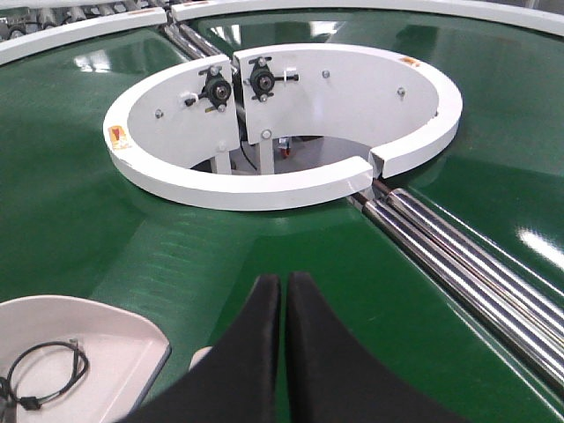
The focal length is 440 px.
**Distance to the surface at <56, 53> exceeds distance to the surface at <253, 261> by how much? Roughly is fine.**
68 centimetres

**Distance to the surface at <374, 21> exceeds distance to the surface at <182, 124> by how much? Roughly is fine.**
38 centimetres

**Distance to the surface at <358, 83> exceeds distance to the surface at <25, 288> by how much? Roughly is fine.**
52 centimetres

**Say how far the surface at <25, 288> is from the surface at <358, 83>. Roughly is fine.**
80 centimetres

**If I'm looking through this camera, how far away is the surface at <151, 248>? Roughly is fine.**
55 centimetres

